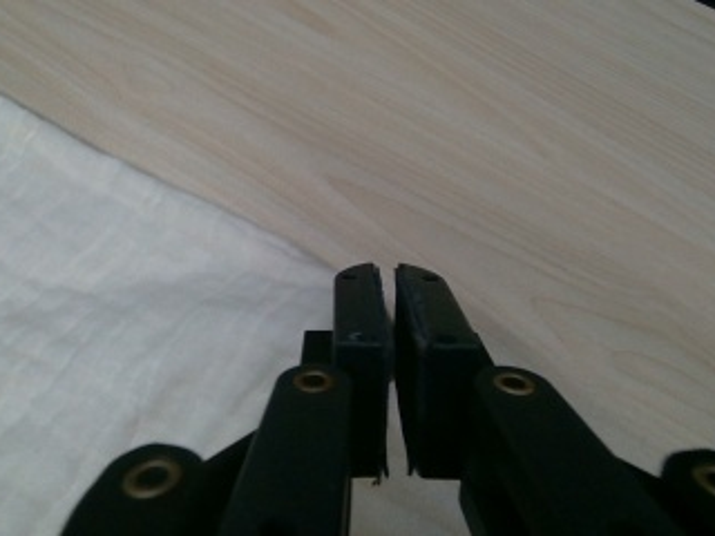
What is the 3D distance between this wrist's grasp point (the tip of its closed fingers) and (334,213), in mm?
48

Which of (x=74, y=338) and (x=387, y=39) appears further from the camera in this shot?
(x=387, y=39)

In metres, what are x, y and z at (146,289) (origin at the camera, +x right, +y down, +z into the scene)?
(-0.061, 0.006, 0.137)

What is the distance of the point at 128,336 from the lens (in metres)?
0.13

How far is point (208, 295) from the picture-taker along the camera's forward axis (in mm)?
138

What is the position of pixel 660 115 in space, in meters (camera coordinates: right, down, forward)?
(0.112, -0.057, 0.184)

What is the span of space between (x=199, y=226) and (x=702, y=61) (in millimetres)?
204

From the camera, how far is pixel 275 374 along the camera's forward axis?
0.429 feet

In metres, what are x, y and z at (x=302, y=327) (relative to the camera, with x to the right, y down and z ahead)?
(-0.016, 0.017, 0.136)

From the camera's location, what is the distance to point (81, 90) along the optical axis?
0.535 ft

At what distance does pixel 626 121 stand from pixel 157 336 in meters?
0.18

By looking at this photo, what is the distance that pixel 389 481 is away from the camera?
123mm

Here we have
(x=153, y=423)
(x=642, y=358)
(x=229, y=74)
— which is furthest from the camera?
(x=229, y=74)

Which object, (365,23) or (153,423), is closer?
(153,423)

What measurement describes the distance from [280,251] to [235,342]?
0.100 ft

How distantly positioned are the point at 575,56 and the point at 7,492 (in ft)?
0.76

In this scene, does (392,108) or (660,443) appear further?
(392,108)

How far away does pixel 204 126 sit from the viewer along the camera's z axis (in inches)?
6.39

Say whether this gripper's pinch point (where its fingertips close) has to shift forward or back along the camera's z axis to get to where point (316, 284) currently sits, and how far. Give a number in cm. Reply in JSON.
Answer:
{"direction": "forward", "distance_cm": 3.0}

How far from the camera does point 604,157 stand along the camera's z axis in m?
0.17

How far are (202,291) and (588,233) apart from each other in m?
0.12

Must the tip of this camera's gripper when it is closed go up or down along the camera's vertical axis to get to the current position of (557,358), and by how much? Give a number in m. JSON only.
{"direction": "down", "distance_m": 0.019}

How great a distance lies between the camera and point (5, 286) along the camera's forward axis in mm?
133

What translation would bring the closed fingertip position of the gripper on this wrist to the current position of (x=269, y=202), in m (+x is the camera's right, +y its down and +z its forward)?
(-0.032, -0.027, 0.040)

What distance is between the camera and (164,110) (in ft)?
0.54

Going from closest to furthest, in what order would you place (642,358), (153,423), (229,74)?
1. (153,423)
2. (642,358)
3. (229,74)

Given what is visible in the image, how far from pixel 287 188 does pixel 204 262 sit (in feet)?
0.12
